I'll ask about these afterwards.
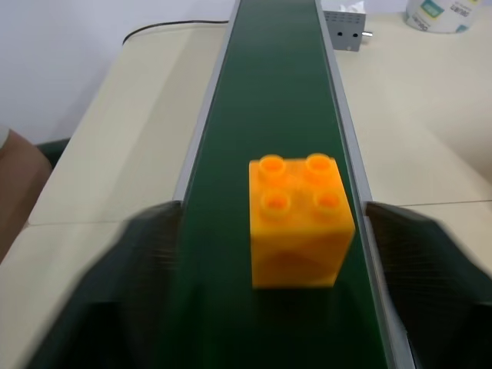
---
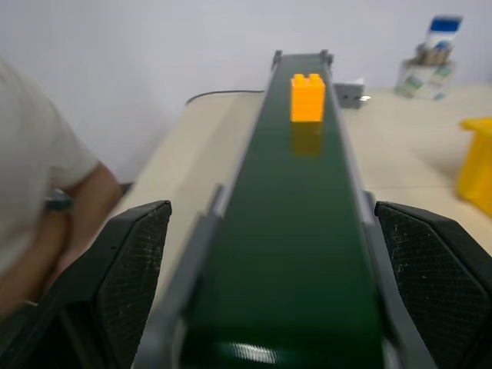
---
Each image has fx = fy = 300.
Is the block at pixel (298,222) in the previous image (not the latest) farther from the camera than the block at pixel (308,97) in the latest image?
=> No.
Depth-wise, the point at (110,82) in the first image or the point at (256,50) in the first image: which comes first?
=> The point at (256,50) in the first image.
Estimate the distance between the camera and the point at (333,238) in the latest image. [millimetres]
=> 150 millimetres.
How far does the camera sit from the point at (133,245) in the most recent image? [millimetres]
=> 73 millimetres.
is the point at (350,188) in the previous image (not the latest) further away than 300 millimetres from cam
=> No.
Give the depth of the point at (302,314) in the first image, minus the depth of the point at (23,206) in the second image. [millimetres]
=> -443 millimetres.
